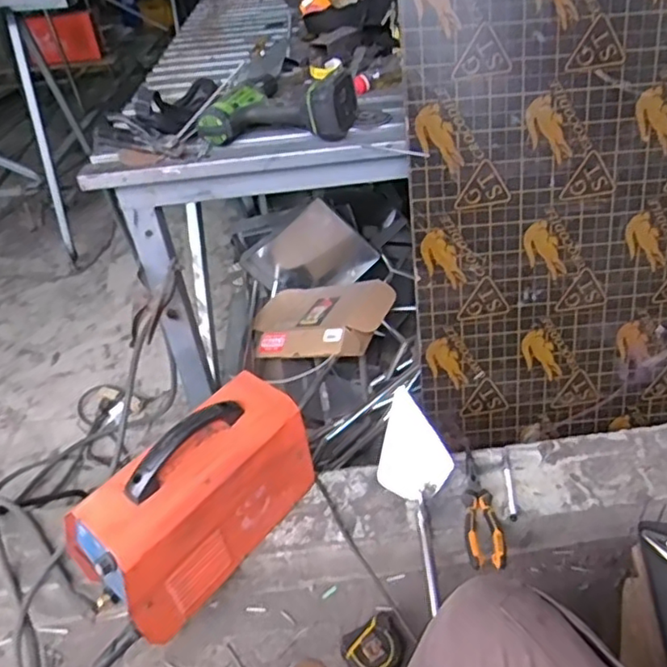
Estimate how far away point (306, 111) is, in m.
0.980
